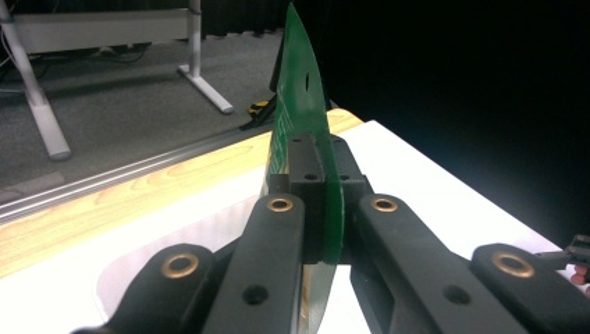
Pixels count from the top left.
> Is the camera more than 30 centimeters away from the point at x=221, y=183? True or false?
true
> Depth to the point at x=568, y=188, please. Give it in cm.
82.9
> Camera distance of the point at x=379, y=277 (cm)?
6.8
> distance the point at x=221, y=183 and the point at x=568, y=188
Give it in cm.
95.9
